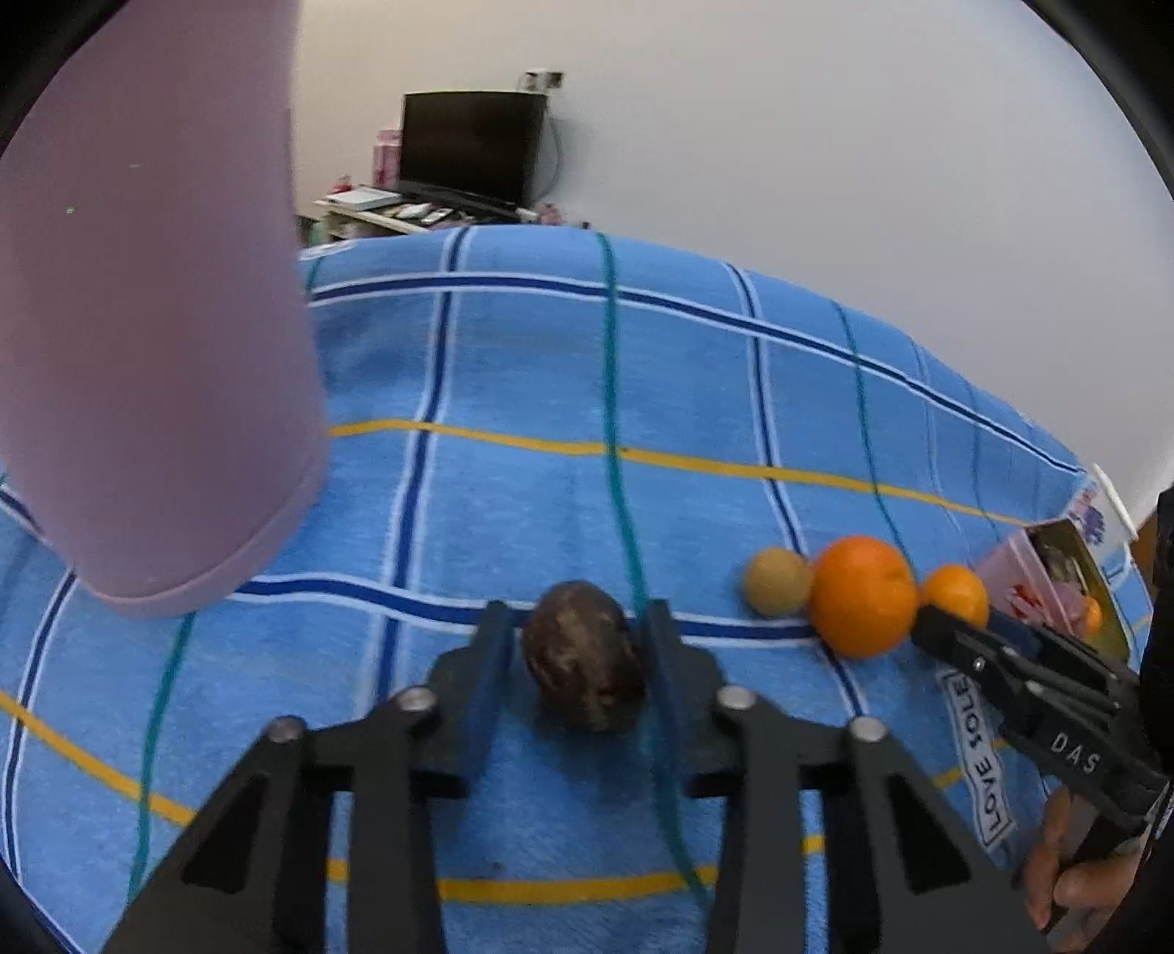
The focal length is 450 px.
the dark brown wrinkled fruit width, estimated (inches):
0.9
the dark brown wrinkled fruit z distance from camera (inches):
3.8
